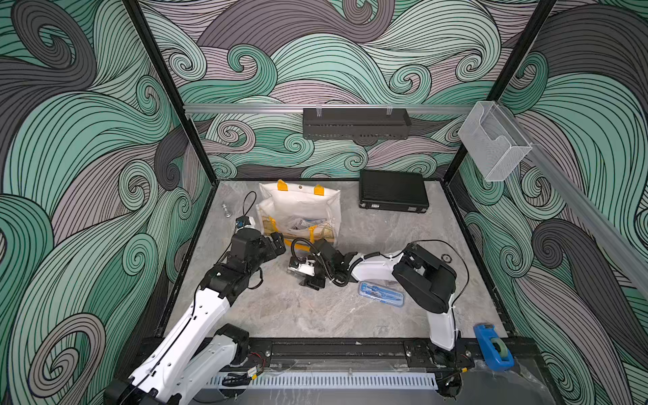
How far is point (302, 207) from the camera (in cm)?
96.9
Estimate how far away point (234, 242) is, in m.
0.567
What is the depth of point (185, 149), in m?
1.033
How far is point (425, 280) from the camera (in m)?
0.503
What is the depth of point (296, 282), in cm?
90.7
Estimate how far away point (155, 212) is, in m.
0.849
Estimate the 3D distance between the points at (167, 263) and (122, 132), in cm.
47.8
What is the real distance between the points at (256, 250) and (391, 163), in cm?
86.0
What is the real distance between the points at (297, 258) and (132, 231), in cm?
50.7
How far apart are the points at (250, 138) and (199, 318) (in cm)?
81.9
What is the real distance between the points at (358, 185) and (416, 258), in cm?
68.3
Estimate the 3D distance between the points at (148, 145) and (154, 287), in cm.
47.8
